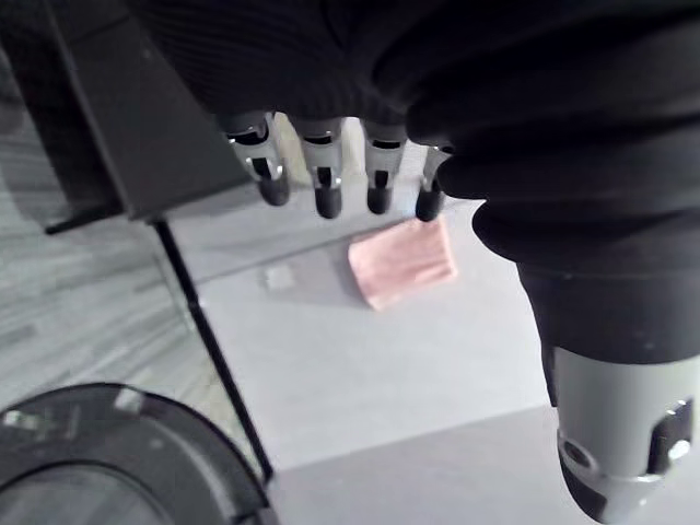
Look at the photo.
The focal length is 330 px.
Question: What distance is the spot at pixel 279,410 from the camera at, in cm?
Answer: 136.9 cm

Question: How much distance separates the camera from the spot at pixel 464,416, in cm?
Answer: 136.4 cm

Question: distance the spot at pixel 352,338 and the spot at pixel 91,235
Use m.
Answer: 0.894 m

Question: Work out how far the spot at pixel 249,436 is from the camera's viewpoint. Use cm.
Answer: 139.4 cm

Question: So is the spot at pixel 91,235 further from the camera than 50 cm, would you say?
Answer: yes

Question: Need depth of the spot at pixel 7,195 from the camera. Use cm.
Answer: 73.5 cm

